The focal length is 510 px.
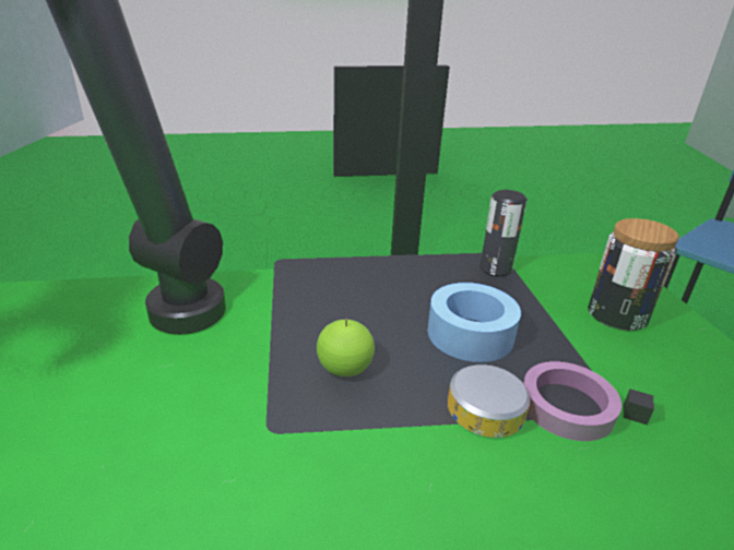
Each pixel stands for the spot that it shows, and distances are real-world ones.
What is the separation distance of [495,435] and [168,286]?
44.4cm

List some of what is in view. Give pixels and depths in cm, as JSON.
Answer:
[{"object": "can", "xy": [488, 401], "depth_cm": 55.2}, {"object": "block", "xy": [638, 406], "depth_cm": 57.6}]

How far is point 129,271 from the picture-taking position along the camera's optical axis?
2.546 meters

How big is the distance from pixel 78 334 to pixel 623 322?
745 millimetres

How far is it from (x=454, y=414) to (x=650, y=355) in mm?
305

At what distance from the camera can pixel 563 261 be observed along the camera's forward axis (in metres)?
0.909

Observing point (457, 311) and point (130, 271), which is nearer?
point (457, 311)

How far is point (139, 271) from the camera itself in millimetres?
2550

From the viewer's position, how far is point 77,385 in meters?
0.589

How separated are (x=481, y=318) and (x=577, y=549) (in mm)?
335

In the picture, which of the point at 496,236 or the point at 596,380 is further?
the point at 496,236

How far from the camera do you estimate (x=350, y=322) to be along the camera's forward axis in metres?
0.616

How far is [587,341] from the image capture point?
712mm

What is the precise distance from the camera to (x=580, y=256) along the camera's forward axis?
0.926 metres

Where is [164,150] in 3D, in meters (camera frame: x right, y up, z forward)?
(-0.232, 0.143, 0.571)

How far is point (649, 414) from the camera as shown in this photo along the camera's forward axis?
57.5cm

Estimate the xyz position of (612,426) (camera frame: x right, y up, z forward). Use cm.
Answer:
(25.9, -16.1, 56.1)

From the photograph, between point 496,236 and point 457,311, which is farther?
point 496,236
